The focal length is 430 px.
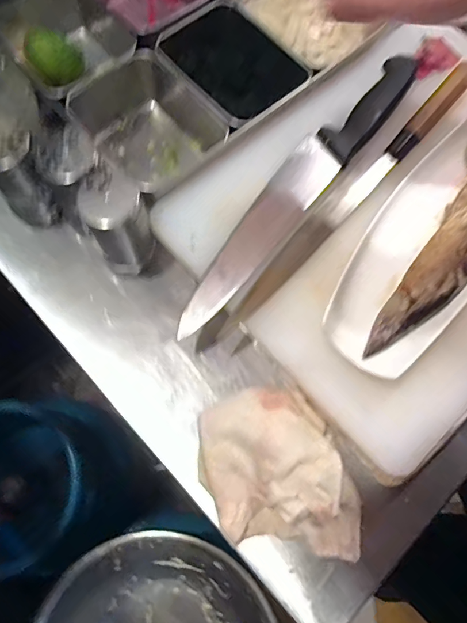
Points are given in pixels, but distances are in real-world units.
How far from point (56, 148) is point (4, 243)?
0.12 m

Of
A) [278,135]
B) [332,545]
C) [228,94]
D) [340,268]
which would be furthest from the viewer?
[228,94]

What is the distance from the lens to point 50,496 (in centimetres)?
64.0

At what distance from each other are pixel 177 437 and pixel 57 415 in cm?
35.3

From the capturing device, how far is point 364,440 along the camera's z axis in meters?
0.33

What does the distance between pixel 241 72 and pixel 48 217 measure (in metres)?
0.25

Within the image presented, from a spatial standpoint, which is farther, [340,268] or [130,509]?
[130,509]

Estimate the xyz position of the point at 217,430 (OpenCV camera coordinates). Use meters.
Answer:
(-0.013, 0.096, 0.345)

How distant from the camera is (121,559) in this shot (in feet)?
1.79

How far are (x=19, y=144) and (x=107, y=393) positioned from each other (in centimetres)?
21.9

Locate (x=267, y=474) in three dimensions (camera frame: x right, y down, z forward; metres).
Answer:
(0.026, 0.123, 0.325)

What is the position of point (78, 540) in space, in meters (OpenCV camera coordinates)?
(-0.226, 0.333, 0.623)

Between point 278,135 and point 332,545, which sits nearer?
point 332,545

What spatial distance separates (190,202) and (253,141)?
0.275 ft

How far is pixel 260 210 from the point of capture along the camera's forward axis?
39.2 centimetres

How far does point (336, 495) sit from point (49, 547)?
1.659 ft

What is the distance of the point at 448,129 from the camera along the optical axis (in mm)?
399

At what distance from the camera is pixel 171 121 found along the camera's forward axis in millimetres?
452

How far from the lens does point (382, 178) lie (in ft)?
1.27

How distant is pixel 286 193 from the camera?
390 millimetres

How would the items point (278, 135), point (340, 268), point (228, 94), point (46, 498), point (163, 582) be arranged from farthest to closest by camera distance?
point (46, 498)
point (163, 582)
point (228, 94)
point (278, 135)
point (340, 268)

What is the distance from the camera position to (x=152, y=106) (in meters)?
0.46

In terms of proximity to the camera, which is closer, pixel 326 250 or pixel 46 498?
pixel 326 250
